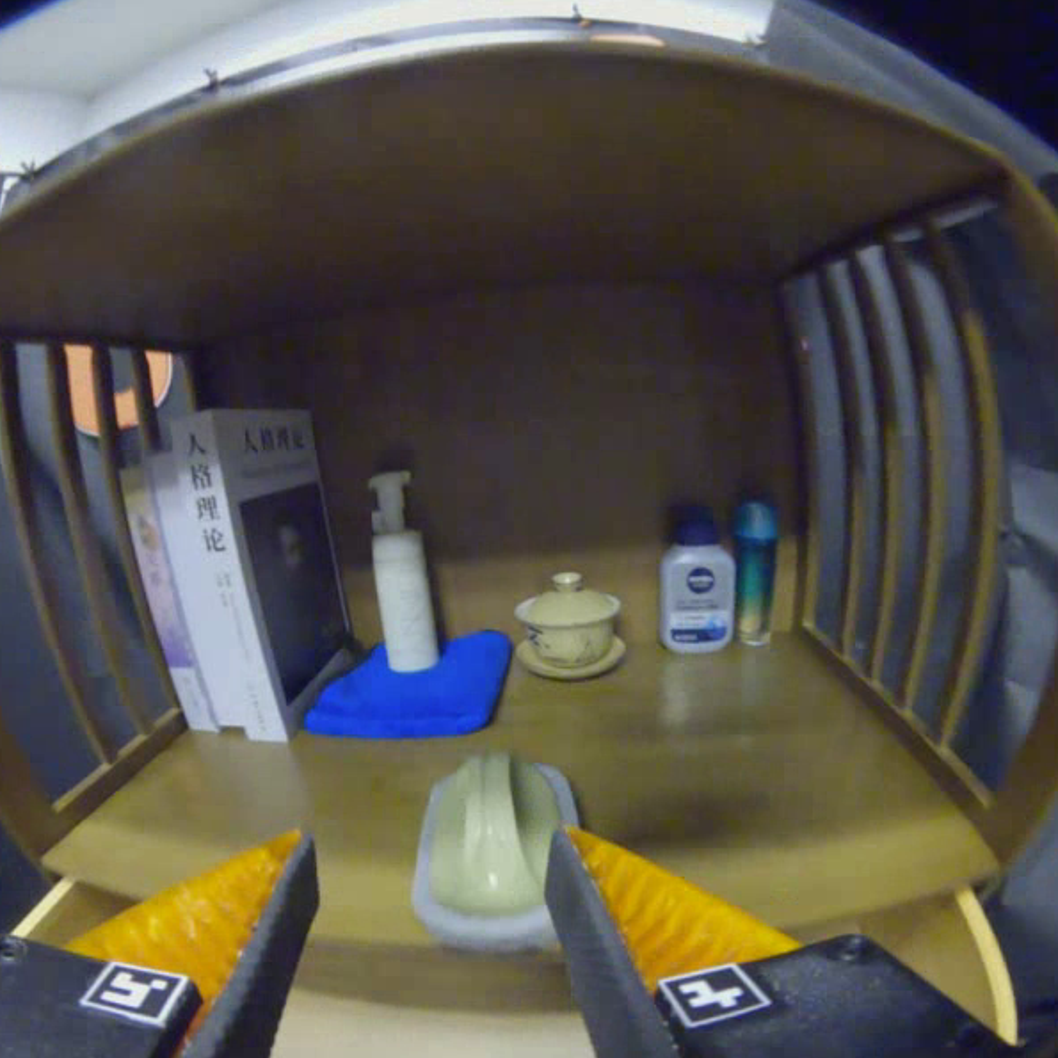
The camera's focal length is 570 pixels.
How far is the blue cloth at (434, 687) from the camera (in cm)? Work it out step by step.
True size ≈ 13.9 cm
Edge pixels: (314, 704), (503, 679)
Size in the image = sqrt((503 - 314)^2 + (704 - 679)^2) = 191 px
Distance = focal length * true size / size in the image = 570 * 13.9 / 191 = 41.5 cm
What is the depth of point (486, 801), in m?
0.22
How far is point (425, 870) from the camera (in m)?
0.22
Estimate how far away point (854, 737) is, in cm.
28.6
